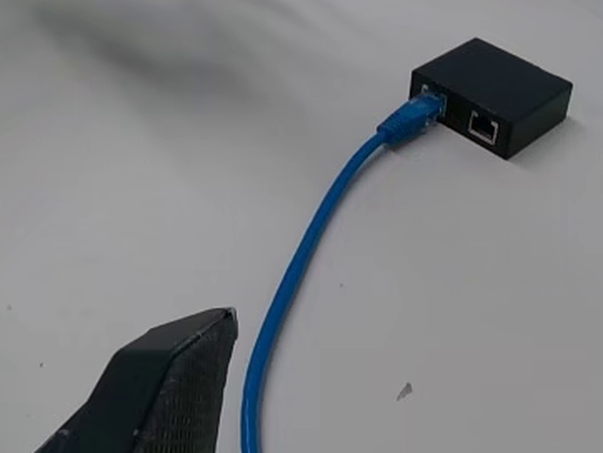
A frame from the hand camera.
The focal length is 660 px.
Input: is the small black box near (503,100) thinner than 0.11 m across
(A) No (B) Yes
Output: B
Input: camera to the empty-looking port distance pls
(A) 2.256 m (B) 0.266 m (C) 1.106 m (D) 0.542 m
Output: B
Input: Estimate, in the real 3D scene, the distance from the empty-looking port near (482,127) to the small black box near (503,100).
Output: 0.014 m
